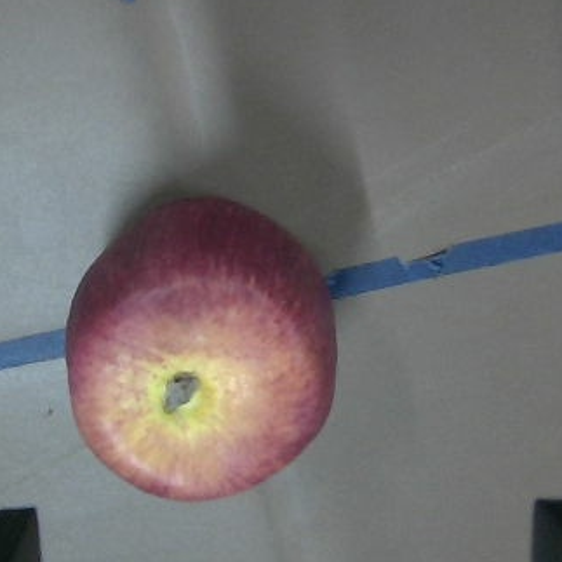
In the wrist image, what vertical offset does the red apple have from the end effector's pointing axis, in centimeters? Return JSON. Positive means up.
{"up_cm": 3.2}

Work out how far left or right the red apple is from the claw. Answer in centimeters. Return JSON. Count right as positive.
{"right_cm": -1.7}

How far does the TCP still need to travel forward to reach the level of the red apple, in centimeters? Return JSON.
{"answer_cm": 3.5}

